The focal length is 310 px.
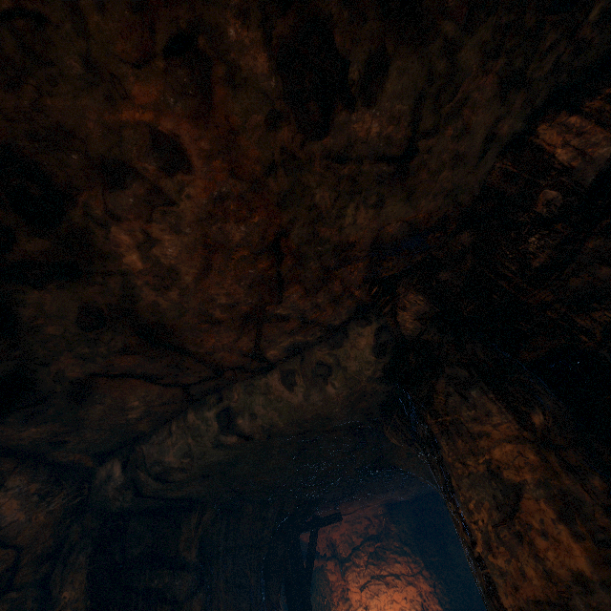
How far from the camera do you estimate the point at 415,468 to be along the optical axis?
5.98 m

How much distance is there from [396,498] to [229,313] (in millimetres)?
10169

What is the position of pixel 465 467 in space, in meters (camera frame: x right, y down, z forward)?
(1.57, 1.59, 3.00)

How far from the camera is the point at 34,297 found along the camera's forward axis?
9.65ft

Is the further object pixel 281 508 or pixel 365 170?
pixel 281 508

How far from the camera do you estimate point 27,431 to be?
4141 mm

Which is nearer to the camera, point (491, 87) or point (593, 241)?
point (491, 87)

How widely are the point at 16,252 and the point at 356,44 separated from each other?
126 inches

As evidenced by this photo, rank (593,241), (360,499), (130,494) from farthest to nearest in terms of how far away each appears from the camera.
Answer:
1. (360,499)
2. (130,494)
3. (593,241)

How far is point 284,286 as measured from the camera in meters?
3.63

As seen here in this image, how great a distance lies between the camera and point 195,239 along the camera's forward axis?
2959 millimetres

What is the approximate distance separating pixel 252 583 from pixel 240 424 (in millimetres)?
4512

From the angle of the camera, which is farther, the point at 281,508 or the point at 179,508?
the point at 281,508

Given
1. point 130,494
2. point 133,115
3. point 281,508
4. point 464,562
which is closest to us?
point 133,115

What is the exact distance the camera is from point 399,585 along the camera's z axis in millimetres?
9984

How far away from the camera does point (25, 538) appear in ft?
14.7

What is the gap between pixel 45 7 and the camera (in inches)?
66.9

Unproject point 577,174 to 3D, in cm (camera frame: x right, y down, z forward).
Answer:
(251, -121, 282)

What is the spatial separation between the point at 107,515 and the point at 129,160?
565 centimetres

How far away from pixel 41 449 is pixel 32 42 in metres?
5.16

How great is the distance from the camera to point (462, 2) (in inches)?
83.0

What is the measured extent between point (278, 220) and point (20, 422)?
4.28m

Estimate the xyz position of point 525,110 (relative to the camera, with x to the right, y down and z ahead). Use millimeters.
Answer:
(1991, -1766, 2764)
